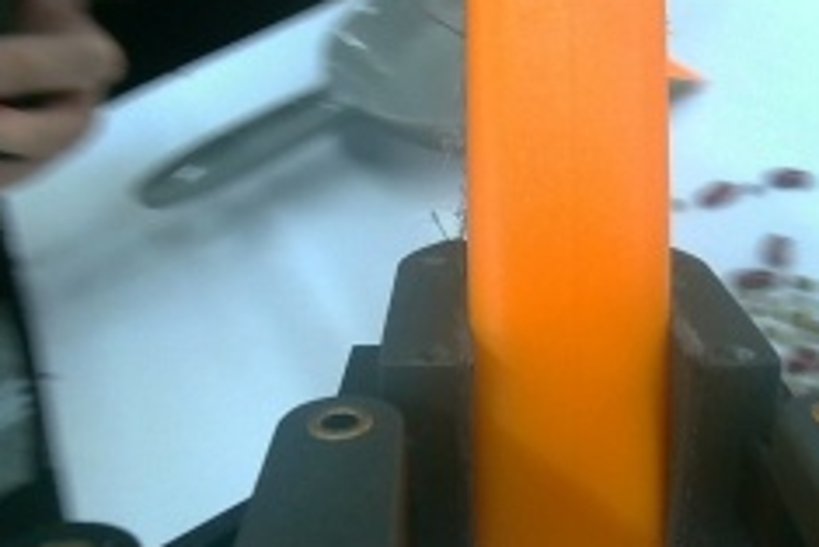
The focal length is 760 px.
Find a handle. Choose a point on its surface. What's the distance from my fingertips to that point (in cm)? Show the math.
Where the fingertips would meet: pixel (550, 357), depth ≈ 11.2 cm
Handle: pixel (266, 134), depth ≈ 37.3 cm
Forward = object depth - fingertip depth = 37.3 - 11.2 = 26.1 cm
Right of the fingertips ≈ -11.9 cm
Down from the fingertips ≈ -9.5 cm
Straight-line distance = √(forward² + right² + down²) = √(26.1² + (-11.9)² + (-9.5)²) = 30.2 cm
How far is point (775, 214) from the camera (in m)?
0.301
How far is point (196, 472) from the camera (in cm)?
27.6
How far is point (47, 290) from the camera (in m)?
0.364
